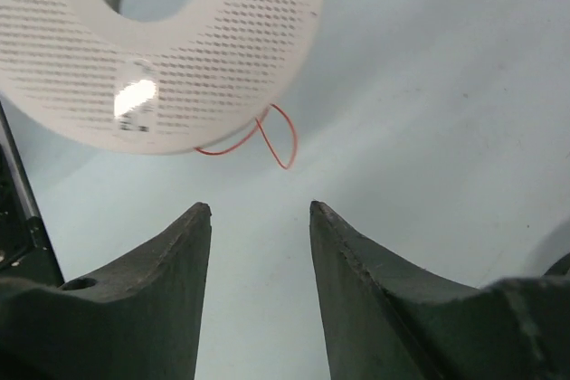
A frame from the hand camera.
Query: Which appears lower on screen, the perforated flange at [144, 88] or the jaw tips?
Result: The jaw tips
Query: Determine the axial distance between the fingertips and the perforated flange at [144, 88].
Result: 8.0 cm
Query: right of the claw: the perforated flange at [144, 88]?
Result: No
